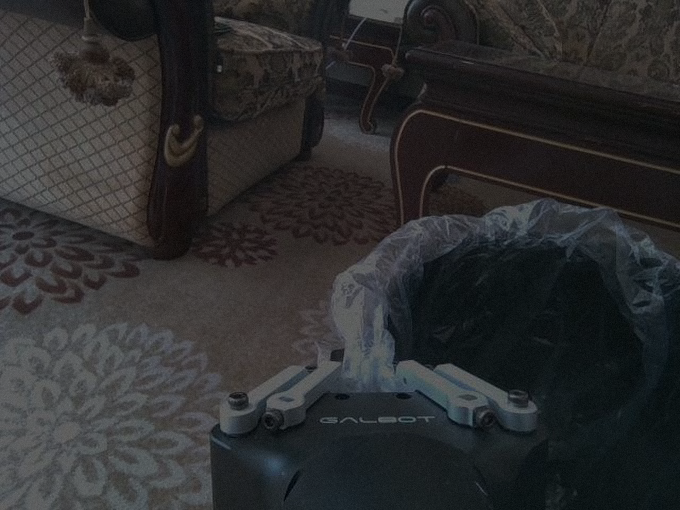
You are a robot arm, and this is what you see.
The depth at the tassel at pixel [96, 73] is 56.0 cm.
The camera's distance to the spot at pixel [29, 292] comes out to 77.3 cm.
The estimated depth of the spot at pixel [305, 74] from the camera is 115.0 cm.
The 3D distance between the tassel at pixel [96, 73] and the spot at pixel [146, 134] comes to 20.7 cm.
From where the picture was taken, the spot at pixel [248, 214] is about 117.1 cm away.
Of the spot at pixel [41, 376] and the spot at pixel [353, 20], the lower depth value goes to the spot at pixel [41, 376].
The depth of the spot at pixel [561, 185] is 77.1 cm.
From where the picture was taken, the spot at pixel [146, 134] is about 76.4 cm away.
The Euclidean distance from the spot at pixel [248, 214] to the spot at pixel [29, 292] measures 54.6 cm.
